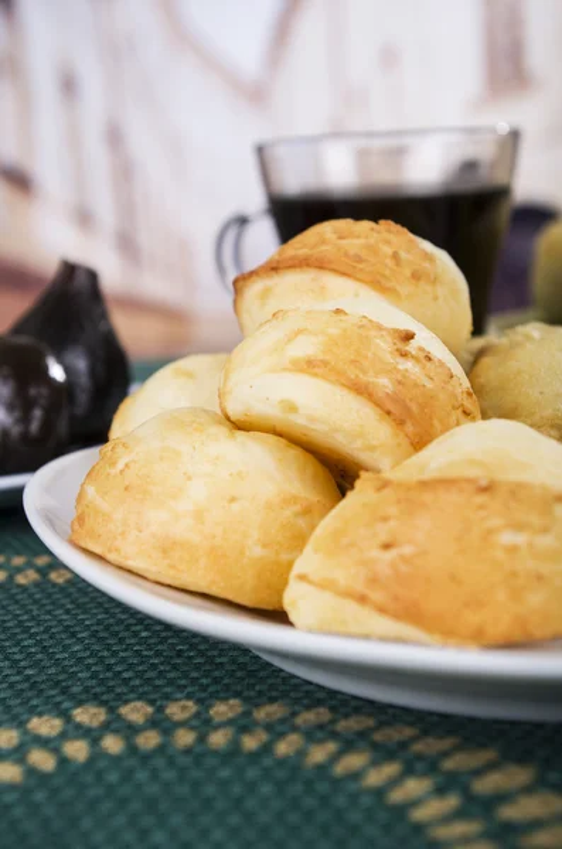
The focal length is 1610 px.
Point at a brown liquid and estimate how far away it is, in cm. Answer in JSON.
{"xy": [425, 220], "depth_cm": 49.4}
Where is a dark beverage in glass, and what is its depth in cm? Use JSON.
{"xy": [395, 191], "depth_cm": 49.5}
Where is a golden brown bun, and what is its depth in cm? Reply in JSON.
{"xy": [204, 507], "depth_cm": 32.1}
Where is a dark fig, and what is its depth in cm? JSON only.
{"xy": [81, 348], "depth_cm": 47.3}
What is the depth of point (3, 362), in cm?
42.4
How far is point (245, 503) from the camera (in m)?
0.321
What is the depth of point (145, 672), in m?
0.329
